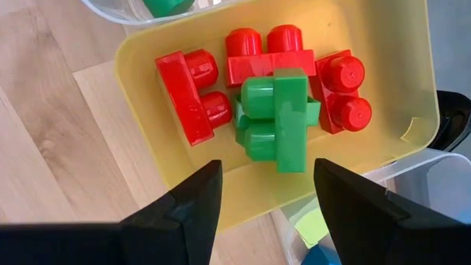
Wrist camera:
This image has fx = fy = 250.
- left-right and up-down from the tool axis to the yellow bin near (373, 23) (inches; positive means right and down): (3.6, -2.6)
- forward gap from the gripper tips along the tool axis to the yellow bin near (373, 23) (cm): 11.6
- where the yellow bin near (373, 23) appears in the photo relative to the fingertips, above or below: above
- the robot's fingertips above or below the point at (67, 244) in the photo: above
